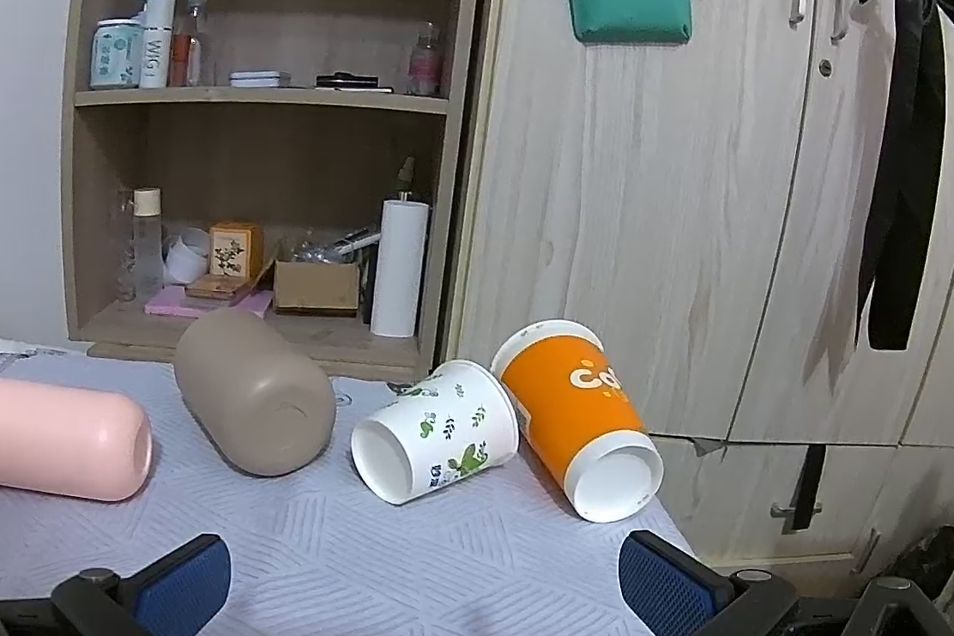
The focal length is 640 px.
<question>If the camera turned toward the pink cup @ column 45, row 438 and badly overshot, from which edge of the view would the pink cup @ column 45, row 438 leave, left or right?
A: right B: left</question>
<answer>A</answer>
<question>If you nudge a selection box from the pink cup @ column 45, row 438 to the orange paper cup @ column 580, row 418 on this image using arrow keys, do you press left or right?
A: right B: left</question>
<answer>A</answer>
